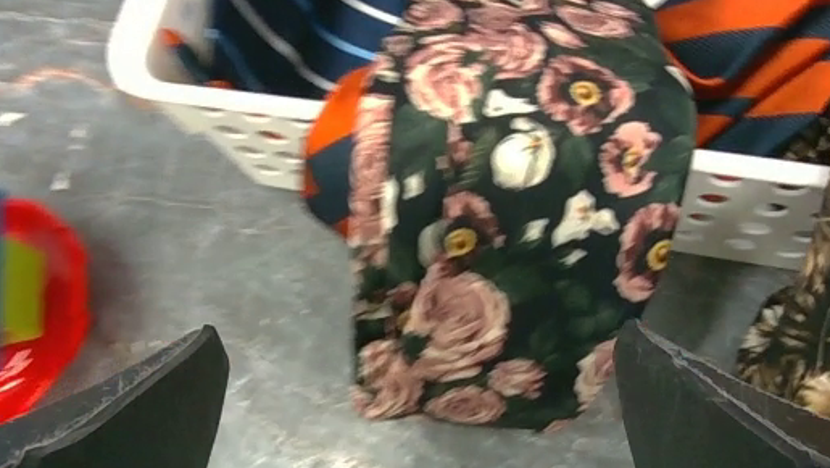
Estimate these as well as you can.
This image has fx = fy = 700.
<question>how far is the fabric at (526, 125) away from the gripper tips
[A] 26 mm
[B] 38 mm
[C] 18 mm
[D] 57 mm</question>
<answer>D</answer>
